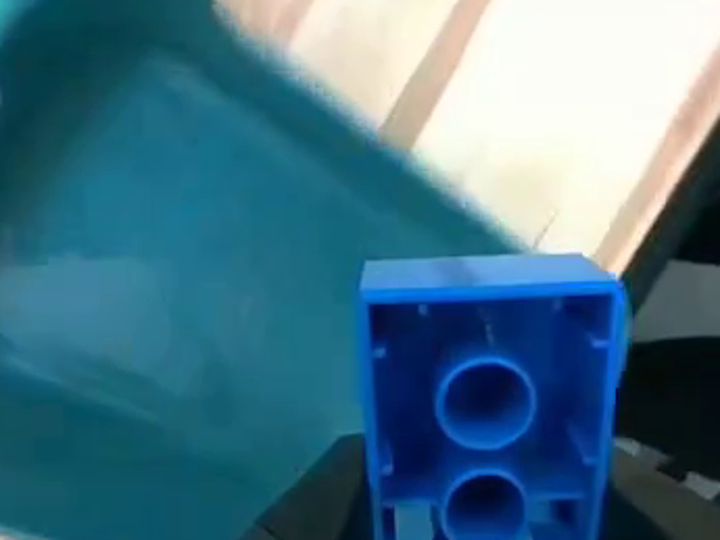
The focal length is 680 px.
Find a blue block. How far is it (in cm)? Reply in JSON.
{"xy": [493, 332], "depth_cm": 9.0}
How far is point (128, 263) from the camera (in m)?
0.232
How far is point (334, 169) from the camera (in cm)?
24.8
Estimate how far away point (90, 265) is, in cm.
22.8
